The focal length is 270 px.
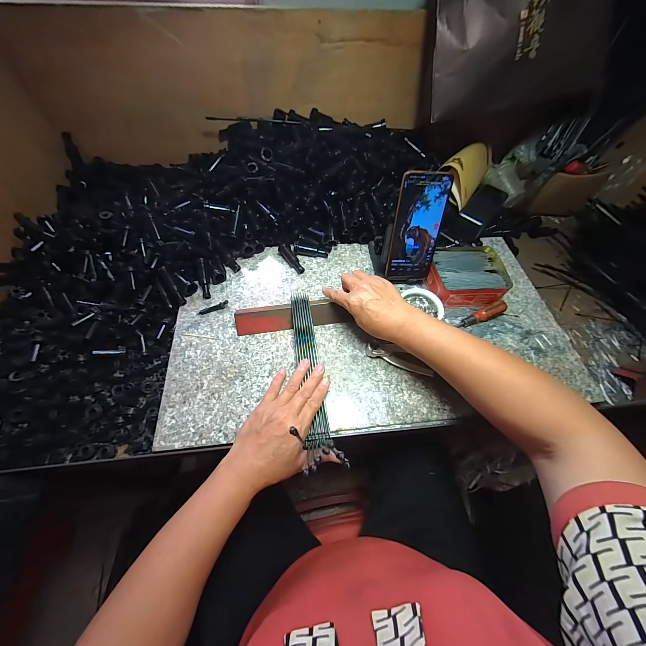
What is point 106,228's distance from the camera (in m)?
0.468

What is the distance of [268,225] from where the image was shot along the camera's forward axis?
0.540 meters

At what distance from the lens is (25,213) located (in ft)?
1.547

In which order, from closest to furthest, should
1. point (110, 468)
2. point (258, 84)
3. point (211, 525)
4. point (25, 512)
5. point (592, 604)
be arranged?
point (592, 604), point (211, 525), point (25, 512), point (258, 84), point (110, 468)

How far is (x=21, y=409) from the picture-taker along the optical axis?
1.176 feet

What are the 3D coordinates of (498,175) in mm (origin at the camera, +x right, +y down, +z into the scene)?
(397, -336, 622)

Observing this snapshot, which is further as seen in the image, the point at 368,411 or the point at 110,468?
the point at 110,468

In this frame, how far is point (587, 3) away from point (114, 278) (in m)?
0.935

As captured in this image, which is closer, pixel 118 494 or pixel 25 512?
pixel 25 512

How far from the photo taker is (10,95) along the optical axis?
1.544ft

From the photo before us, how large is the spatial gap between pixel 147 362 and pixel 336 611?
1.253 ft

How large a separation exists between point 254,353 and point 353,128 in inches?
19.86

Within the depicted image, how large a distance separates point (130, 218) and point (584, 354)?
0.828 m

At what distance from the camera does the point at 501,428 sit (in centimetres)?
30.6

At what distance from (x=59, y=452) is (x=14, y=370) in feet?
0.414

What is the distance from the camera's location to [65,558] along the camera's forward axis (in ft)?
3.118

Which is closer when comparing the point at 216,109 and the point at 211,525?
the point at 211,525

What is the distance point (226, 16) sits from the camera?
1.520 ft

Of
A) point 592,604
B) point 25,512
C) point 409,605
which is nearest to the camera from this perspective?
point 592,604

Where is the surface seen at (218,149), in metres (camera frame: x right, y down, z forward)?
(-0.233, -0.386, 0.612)

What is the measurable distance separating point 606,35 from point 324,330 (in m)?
0.714

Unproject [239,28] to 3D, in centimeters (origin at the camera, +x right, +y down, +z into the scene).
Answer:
(-14.5, -51.1, 47.7)

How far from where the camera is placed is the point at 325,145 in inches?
20.92
